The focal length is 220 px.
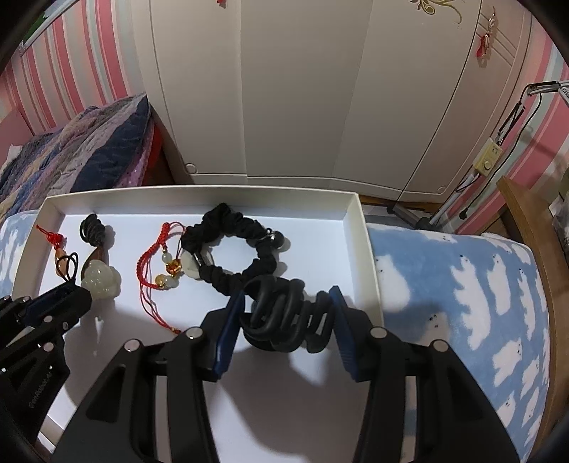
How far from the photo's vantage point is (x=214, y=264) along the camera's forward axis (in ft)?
0.49

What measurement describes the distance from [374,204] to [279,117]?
0.73m

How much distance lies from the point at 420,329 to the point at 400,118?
845 millimetres

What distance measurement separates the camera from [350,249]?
0.16 m

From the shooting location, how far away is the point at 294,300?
93 millimetres

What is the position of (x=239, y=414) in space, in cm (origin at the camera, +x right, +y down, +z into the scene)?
(-2.8, 11.2, 10.0)

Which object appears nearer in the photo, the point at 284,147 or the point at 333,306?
the point at 333,306

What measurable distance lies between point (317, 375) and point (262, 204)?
0.12 meters

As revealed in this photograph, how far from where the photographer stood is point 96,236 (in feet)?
0.45

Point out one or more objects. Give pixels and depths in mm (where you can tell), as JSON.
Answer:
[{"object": "lamp stand", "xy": [445, 210], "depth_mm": 876}, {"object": "blue-and-white fleece blanket", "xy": [462, 285], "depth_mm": 151}, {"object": "black spiral hair tie", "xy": [281, 317]}, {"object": "scrunchie", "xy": [231, 249], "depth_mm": 157}]

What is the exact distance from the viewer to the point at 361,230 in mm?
142

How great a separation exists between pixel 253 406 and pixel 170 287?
9.9cm

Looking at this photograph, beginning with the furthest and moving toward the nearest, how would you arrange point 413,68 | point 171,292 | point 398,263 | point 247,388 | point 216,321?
point 413,68, point 398,263, point 171,292, point 247,388, point 216,321

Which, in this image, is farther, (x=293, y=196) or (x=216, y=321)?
(x=293, y=196)

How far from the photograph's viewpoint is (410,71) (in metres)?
0.52

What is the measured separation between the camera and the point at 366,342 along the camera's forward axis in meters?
0.07

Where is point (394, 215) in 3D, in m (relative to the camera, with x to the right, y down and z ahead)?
(0.640, -0.109, 1.164)

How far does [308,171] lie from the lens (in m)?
0.98
